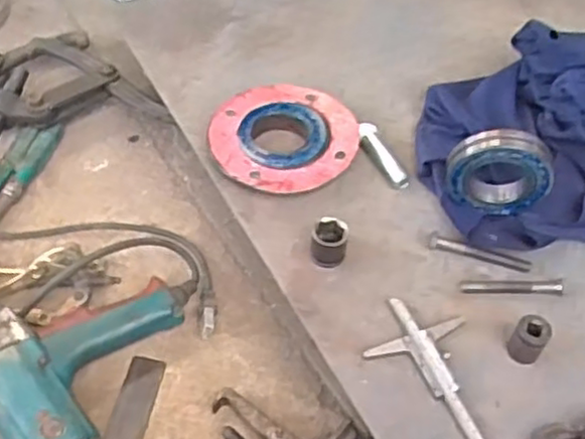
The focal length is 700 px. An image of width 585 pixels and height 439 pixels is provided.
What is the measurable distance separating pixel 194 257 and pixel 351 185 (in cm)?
18.9

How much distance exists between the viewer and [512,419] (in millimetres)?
587

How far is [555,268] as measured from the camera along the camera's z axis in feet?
2.242

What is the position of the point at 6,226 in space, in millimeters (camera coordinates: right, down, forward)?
(-332, 8, 805)

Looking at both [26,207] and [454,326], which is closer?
[454,326]

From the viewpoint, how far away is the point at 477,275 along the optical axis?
0.672 metres

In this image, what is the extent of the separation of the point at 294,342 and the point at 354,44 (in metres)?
0.398

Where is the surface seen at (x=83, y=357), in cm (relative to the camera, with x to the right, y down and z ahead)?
(-19.9, 13.2, 66.2)

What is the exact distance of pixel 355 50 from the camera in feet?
2.947

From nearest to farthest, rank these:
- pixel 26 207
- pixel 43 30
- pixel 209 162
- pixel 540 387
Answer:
pixel 540 387 → pixel 209 162 → pixel 26 207 → pixel 43 30

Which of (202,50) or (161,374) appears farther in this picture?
(202,50)

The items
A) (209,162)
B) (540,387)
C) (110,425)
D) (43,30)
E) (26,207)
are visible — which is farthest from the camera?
(43,30)

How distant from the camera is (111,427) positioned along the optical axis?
670 millimetres

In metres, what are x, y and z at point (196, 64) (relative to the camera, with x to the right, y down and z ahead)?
(-0.117, -0.189, 0.859)

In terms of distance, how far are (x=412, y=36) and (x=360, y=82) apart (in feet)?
0.400

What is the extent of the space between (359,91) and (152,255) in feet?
1.024

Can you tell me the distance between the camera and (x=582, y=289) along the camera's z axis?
0.671 metres

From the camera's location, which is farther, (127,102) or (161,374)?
(127,102)

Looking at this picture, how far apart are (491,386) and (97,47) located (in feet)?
2.395

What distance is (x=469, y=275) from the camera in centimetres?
67.1

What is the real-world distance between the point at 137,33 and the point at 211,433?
1.647 feet

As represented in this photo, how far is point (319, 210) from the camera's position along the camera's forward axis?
71.1 centimetres

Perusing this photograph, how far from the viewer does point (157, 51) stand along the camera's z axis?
34.16 inches
